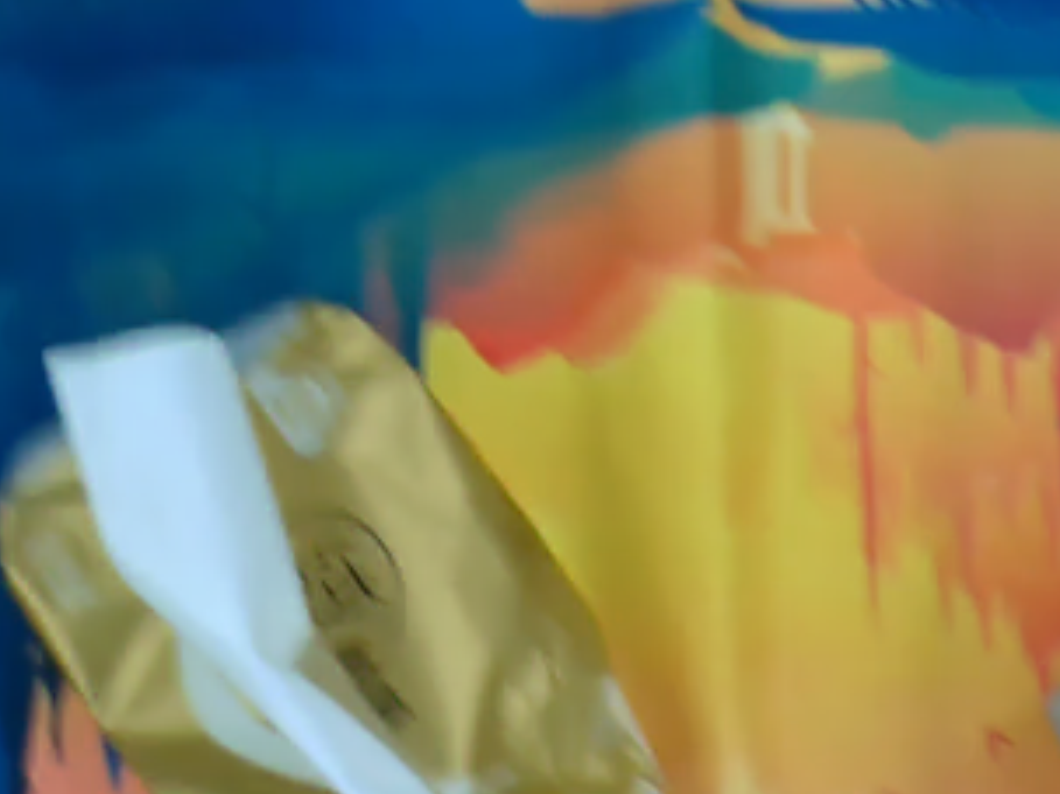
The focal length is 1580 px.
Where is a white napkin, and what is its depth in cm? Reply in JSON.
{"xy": [148, 386], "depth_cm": 28.4}
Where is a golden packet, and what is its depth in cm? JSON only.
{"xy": [428, 718], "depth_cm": 30.9}
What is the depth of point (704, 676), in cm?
36.6
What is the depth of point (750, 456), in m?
0.367
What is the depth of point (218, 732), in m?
0.318
